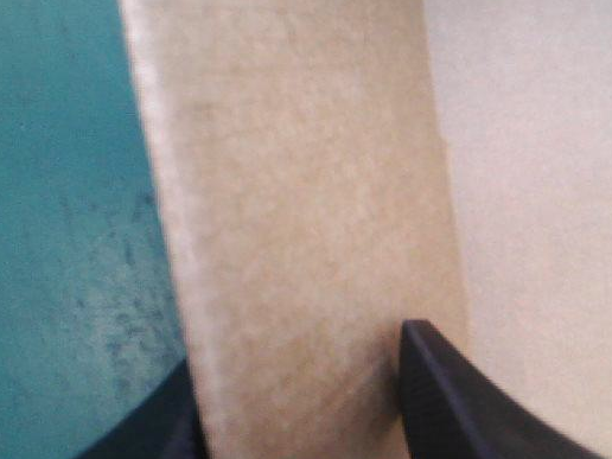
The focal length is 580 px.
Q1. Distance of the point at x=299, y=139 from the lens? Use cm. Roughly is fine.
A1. 10 cm

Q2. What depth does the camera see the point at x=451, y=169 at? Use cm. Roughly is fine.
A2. 17 cm

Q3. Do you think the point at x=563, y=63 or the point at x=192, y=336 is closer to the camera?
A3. the point at x=192, y=336

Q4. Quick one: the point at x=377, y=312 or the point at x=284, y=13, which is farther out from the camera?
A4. the point at x=377, y=312

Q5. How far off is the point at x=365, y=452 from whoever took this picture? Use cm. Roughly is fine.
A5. 11 cm

